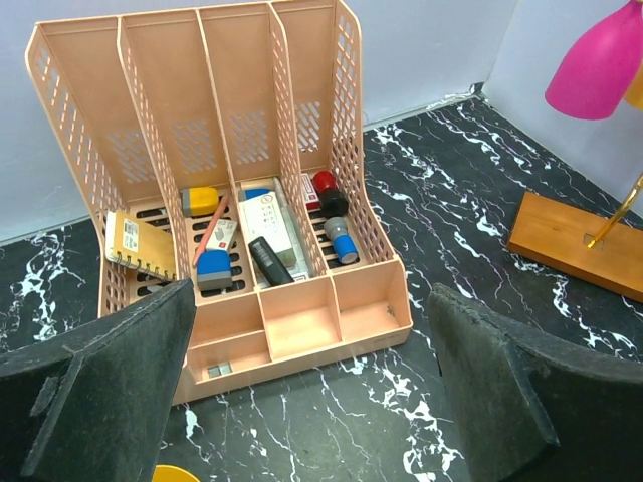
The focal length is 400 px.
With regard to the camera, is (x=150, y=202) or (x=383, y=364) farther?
(x=150, y=202)

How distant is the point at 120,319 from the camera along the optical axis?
0.10 meters

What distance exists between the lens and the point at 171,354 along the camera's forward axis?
0.12 meters

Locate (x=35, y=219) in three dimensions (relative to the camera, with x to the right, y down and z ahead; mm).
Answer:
(-414, -36, 579)

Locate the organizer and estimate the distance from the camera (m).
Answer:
[352, 151], 0.512 m

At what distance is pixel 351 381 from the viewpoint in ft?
1.46

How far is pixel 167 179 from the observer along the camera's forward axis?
1.602 ft

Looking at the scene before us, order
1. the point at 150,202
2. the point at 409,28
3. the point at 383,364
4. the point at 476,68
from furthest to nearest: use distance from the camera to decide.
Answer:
1. the point at 476,68
2. the point at 409,28
3. the point at 150,202
4. the point at 383,364

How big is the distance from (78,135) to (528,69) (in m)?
0.78

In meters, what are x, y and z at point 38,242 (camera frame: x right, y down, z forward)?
(-0.397, -0.002, 0.561)

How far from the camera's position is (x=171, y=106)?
19.60 inches

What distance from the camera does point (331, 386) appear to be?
43.9 cm

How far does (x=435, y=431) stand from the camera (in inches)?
16.16

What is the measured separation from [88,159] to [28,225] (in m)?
0.21

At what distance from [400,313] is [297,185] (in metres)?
0.20

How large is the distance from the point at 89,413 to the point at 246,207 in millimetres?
474

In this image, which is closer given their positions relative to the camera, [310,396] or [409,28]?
[310,396]

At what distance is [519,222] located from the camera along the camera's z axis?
1.875 ft
